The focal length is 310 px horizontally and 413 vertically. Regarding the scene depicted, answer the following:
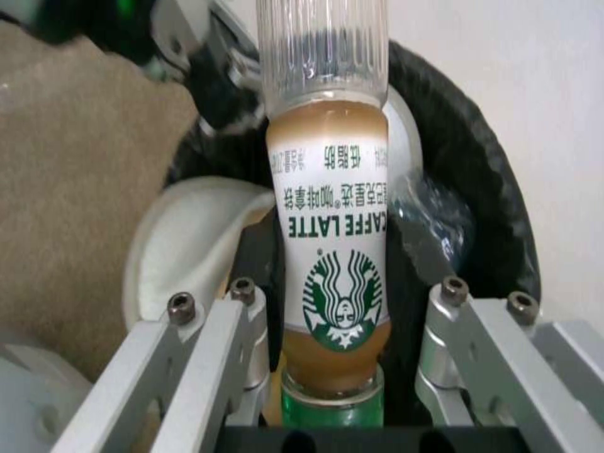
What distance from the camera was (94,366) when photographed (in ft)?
1.62

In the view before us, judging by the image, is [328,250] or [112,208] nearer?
[328,250]

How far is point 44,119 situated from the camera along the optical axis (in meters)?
0.62

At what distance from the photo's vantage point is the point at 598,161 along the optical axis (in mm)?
260

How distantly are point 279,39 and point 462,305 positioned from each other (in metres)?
0.08

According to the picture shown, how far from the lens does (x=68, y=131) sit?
61.3 cm

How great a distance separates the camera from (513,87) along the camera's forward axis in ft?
0.96

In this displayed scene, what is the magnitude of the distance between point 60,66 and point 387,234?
81.6cm

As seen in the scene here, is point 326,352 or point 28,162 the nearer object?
point 326,352

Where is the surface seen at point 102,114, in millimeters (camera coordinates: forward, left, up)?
(626, 408, 176)

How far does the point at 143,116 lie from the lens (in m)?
0.63

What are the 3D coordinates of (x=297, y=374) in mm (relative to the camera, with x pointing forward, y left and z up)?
(110, 1, -40)

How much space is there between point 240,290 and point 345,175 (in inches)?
1.69

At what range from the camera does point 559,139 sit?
0.28 metres

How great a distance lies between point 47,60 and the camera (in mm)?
659

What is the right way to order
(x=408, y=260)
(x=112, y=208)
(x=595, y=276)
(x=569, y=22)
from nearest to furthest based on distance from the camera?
1. (x=408, y=260)
2. (x=569, y=22)
3. (x=595, y=276)
4. (x=112, y=208)

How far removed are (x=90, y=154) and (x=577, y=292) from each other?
77.3 cm

